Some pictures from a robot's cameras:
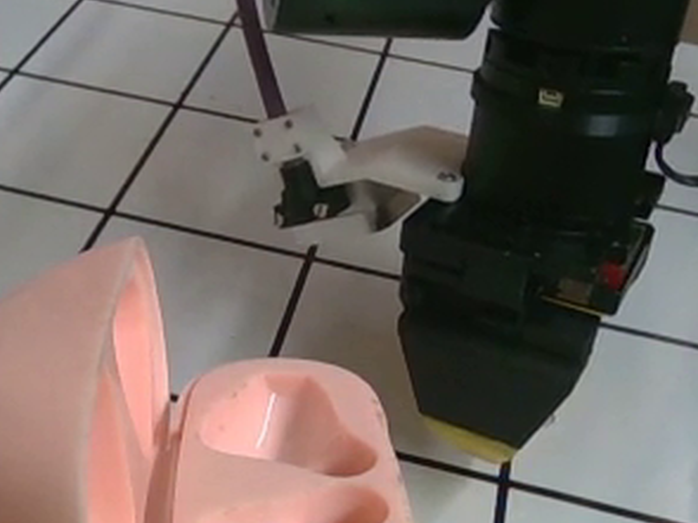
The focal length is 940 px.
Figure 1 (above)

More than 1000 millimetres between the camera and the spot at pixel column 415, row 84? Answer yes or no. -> no
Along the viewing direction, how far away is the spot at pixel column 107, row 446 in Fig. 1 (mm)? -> 67
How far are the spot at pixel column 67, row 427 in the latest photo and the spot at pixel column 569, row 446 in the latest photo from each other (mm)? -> 337
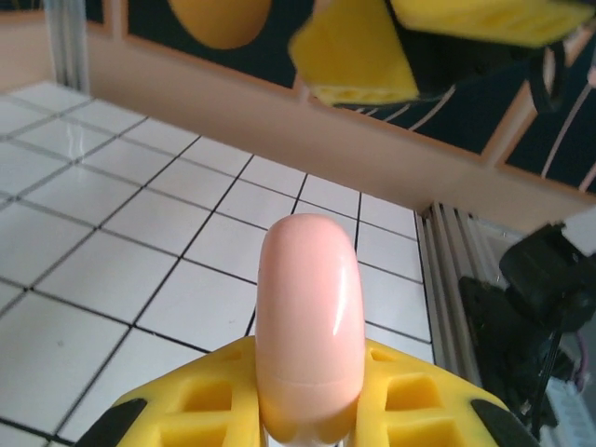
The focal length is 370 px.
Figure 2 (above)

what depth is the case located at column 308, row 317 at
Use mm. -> 62
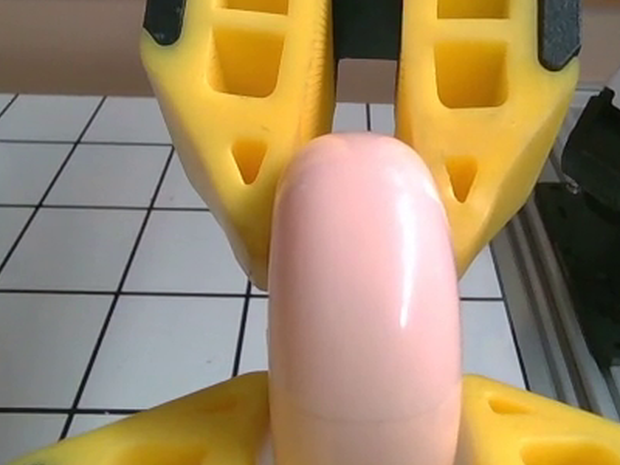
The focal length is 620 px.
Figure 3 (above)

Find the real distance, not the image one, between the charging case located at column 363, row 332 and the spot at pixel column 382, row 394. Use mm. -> 7
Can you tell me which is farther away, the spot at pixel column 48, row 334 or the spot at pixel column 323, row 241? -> spot at pixel column 48, row 334
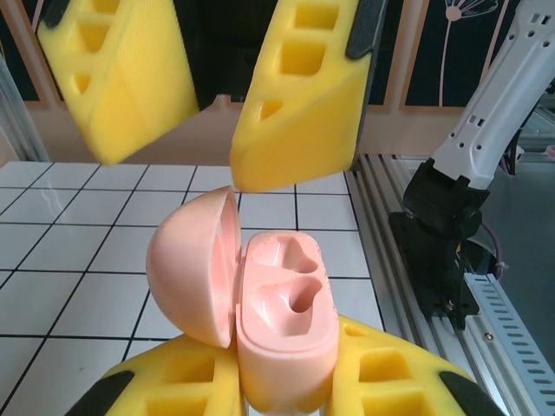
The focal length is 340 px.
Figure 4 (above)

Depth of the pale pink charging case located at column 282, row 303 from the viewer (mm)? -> 76
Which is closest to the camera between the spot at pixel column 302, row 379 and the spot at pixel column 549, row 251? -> spot at pixel column 302, row 379
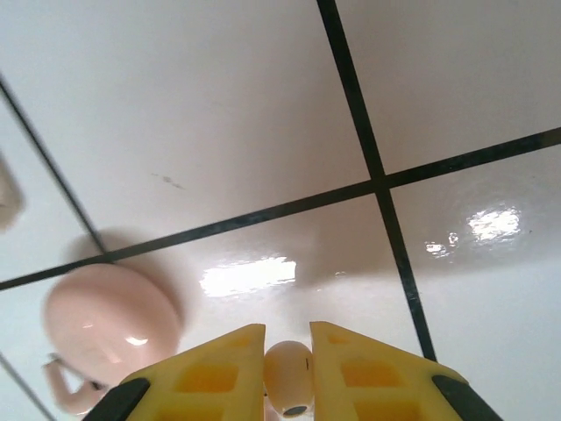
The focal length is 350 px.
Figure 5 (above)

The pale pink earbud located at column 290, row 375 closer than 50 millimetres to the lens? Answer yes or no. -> no
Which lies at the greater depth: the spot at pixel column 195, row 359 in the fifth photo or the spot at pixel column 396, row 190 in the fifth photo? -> spot at pixel column 396, row 190 in the fifth photo
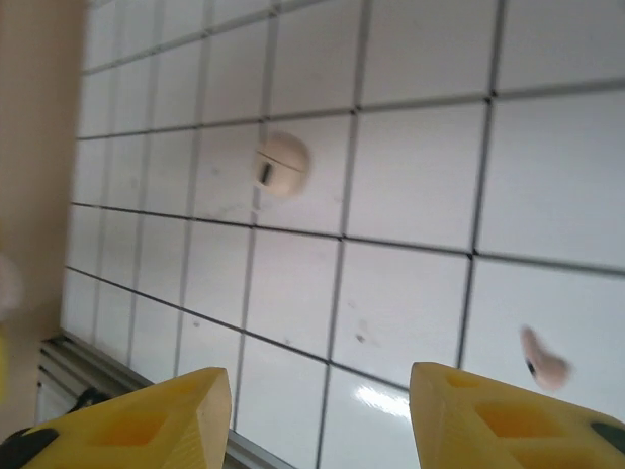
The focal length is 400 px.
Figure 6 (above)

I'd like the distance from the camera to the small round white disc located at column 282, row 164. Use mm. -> 327
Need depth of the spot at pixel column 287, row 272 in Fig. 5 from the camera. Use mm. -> 112
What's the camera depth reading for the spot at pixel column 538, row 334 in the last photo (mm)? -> 231
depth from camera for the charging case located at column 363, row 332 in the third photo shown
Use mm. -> 64
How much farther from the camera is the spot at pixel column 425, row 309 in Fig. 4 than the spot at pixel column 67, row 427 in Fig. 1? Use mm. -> 368
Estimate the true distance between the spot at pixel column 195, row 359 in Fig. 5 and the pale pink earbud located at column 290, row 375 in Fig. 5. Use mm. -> 30
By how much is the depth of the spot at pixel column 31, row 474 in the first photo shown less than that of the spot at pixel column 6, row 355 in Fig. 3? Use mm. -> 387
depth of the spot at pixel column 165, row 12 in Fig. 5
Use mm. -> 87
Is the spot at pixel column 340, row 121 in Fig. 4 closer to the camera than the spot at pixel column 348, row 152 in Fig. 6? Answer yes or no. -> yes
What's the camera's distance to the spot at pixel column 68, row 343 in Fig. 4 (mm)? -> 392
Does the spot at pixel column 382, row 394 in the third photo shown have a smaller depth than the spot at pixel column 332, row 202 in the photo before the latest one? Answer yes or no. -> yes
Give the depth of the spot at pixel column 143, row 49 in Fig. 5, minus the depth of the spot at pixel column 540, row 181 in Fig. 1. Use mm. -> -202
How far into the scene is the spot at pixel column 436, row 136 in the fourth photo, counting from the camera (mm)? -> 727
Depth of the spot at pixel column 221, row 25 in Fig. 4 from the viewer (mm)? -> 134
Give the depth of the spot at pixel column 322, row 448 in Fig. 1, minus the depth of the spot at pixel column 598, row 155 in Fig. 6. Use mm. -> -127
